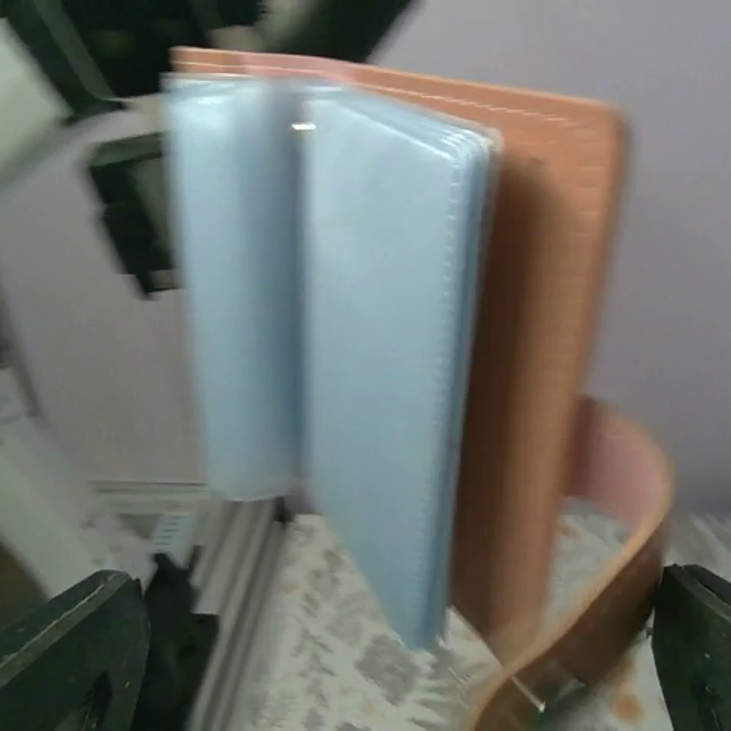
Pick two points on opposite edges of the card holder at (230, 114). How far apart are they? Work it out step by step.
Physical size: about 9.1 cm
Opposite edges: (230, 78), (243, 499)
Size in pixels = sqrt((243 - 230)^2 + (499 - 78)^2) = 421 px
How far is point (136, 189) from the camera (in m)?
0.23
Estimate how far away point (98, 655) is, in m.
0.07
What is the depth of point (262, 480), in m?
0.15
